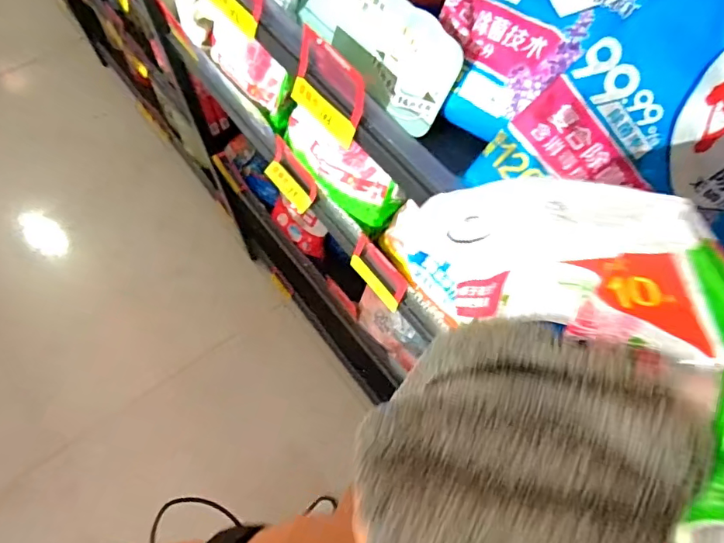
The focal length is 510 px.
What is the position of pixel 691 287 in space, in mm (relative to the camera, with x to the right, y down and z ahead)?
(114, 5, 172)

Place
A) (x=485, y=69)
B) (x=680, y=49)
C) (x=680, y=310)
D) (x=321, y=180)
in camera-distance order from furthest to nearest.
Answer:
1. (x=321, y=180)
2. (x=485, y=69)
3. (x=680, y=49)
4. (x=680, y=310)

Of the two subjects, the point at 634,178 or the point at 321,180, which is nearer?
the point at 634,178

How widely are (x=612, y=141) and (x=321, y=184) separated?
1.383 feet

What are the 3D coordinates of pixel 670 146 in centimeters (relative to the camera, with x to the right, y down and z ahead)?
(23.3, -9.5, 37.5)

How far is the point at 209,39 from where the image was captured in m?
0.813

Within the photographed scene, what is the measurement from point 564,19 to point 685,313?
0.302 m

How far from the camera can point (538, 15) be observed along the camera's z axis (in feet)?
1.331

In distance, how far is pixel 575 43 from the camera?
1.266 ft

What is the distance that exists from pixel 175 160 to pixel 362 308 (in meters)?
1.643

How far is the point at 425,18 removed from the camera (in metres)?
0.438

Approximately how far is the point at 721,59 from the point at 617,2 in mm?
84

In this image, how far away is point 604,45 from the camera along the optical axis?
14.32 inches

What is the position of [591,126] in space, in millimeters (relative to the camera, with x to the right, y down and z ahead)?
(173, -109, 376)

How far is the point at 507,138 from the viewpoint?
1.304 feet

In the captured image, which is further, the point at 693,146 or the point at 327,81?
the point at 327,81

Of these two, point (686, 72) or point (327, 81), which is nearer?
point (686, 72)

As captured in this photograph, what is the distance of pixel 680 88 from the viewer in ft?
1.190

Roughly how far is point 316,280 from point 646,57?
2.745ft

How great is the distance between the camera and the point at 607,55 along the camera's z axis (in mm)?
366

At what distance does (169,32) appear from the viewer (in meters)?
0.965

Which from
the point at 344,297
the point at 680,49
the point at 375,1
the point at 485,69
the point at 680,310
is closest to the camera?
the point at 680,310

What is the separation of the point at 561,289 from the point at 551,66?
243 mm
